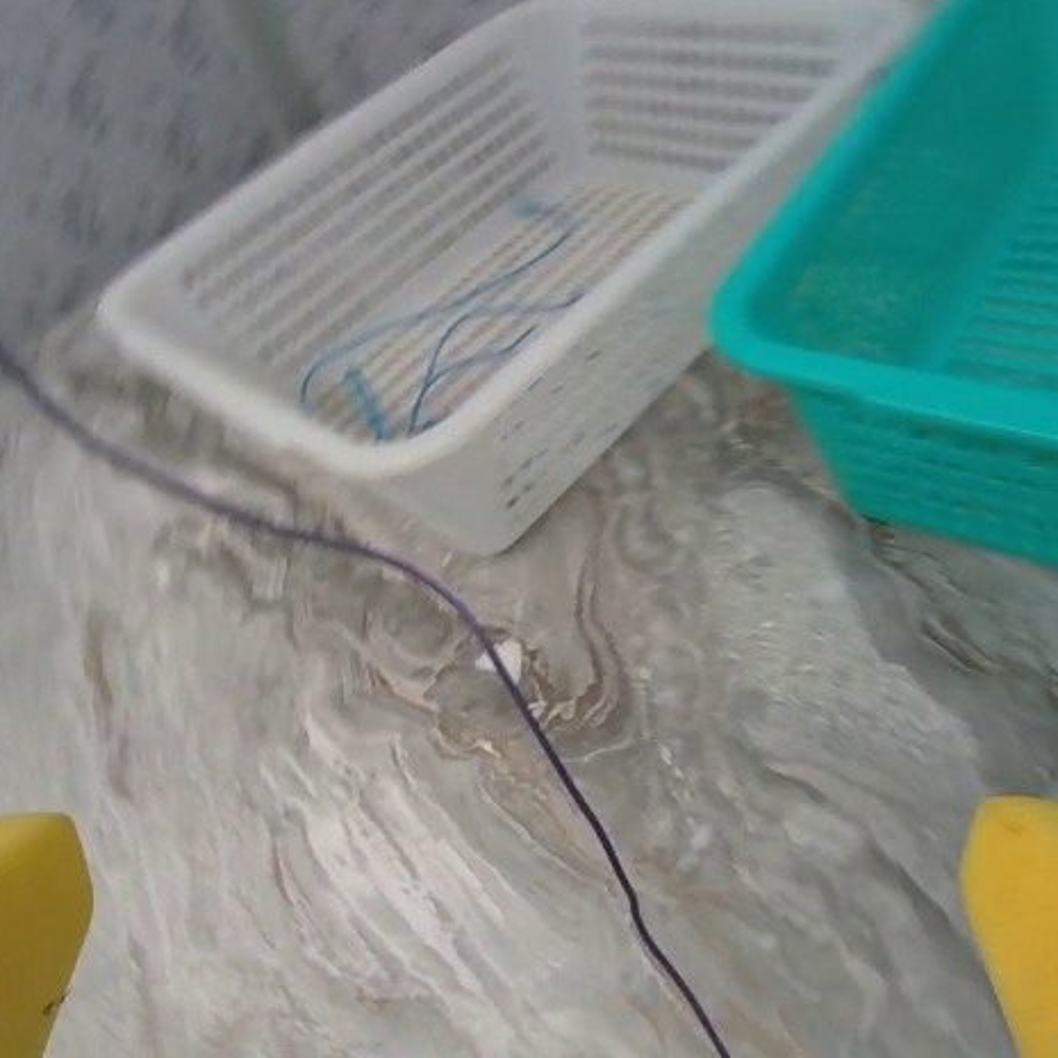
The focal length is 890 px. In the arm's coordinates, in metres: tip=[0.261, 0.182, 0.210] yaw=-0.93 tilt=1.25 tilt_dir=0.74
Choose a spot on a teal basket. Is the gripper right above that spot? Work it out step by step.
Teal basket: at (990, 296)
Spot straight below the gripper: below the picture
Gap right in the picture ≈ 0.173 m
Gap up in the picture ≈ 0.312 m
Picture right, in the arm's axes = (cos(yaw), sin(yaw)) = (cos(-0.93), sin(-0.93)) = (0.598, -0.802)
Picture up, in the arm's axes = (-sin(yaw), cos(yaw)) = (0.802, 0.598)
Move = gap right · picture right + gap up · picture up = 0.173 · (0.598, -0.802) + 0.312 · (0.802, 0.598) = (0.354, 0.048) m
Target = tip + move = (0.261, 0.182) + (0.354, 0.048) = (0.615, 0.230) m
Length of the move = √(0.354² + 0.048²) = 0.357 m
Lined up (within 0.02 m)? 0.357 ≥ 0.02, so no
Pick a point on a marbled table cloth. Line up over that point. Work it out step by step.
Marbled table cloth: at (788, 688)
Spot straight below the gripper: below the picture
Gap right in the picture ≈ 0.042 m
Gap up in the picture ≈ 0.136 m
Picture right, in the arm's axes = (cos(yaw), sin(yaw)) = (cos(-0.93), sin(-0.93)) = (0.598, -0.802)
Picture up, in the arm's axes = (-sin(yaw), cos(yaw)) = (0.802, 0.598)
Move = gap right · picture right + gap up · picture up = 0.042 · (0.598, -0.802) + 0.136 · (0.802, 0.598) = (0.134, 0.048) m
Target = tip + move = (0.261, 0.182) + (0.134, 0.048) = (0.395, 0.230) m
Length of the move = √(0.134² + 0.048²) = 0.142 m
Lined up before moving (within 0.02 m)? 0.142 ≥ 0.02, so no
